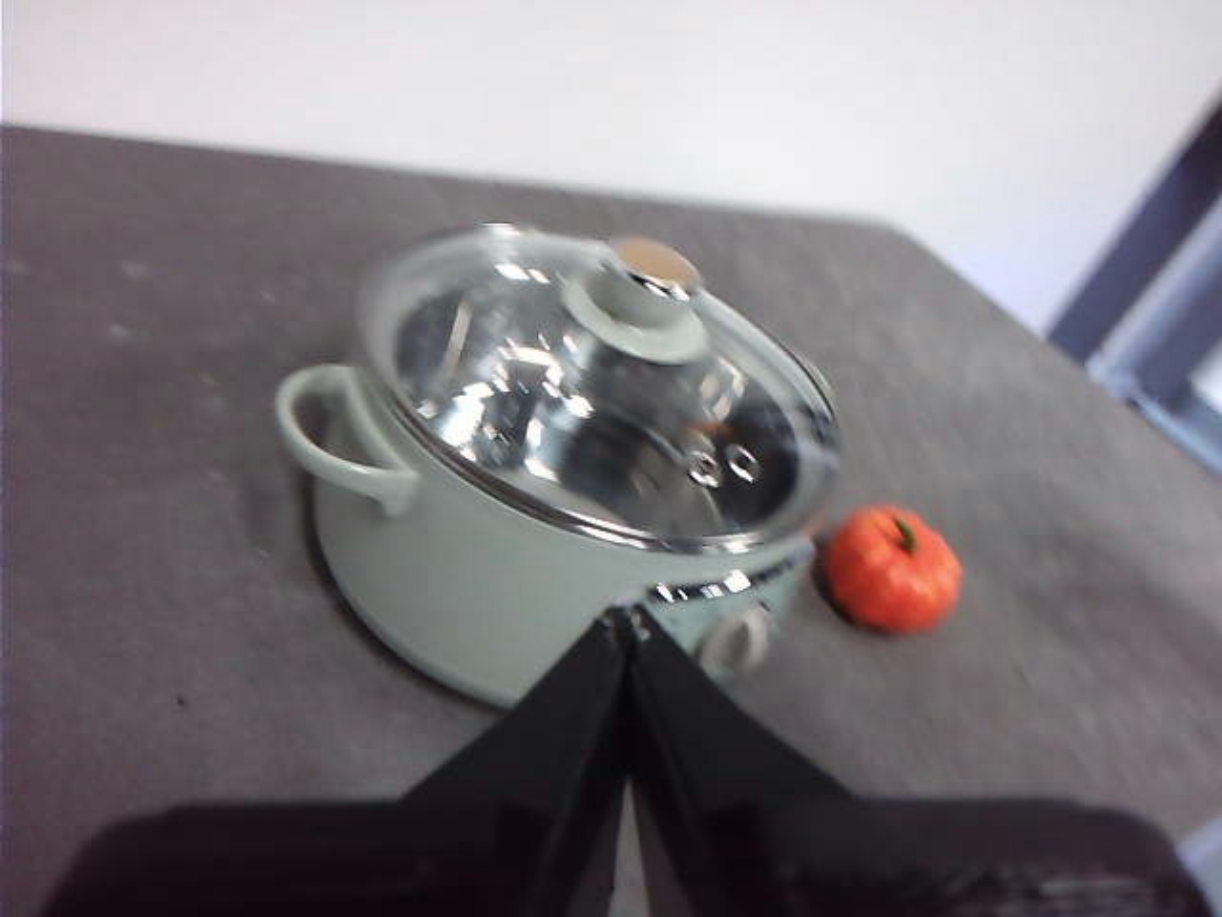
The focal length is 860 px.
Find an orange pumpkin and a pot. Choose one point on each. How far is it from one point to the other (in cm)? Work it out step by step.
Orange pumpkin: at (892, 572), depth: about 51.8 cm
Pot: at (499, 354), depth: about 48.6 cm
Offset in the image plane: about 26.2 cm
Depth offset = 51.8 - 48.6 = 3.2 cm
Straight-line distance = sqrt(offset in the image plane^2 + depth offset^2) = sqrt(26.2^2 + 3.2^2) = 26.4 cm
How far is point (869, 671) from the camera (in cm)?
51.7
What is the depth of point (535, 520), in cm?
32.5
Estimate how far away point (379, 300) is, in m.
0.390
